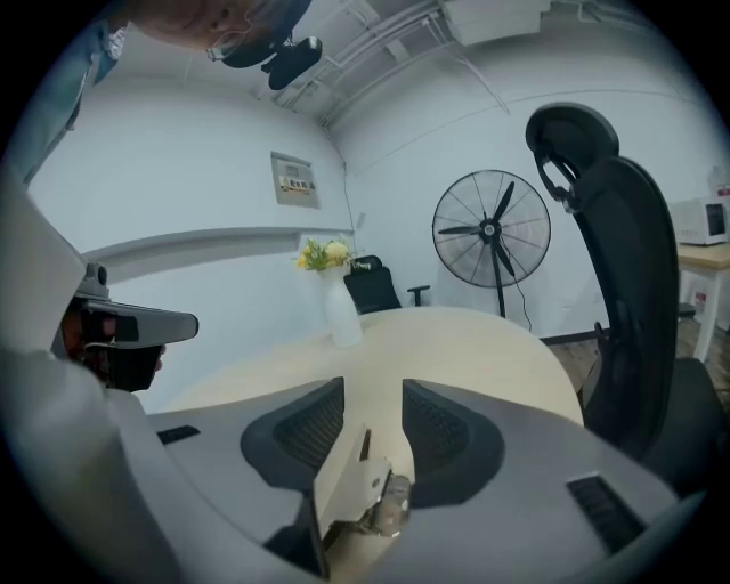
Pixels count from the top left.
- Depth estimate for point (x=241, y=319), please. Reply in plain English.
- In this image, the depth of point (x=241, y=319) is roughly 102.8 cm.
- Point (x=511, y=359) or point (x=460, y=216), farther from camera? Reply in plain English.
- Of point (x=511, y=359) and point (x=460, y=216), the one farther from the camera is point (x=460, y=216).
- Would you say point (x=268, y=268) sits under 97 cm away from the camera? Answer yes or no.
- no
